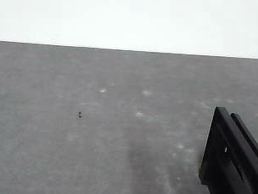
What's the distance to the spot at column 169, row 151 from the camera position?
42.0 cm.

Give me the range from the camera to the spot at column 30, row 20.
70.8 cm.

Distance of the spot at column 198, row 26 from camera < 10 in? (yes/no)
No.

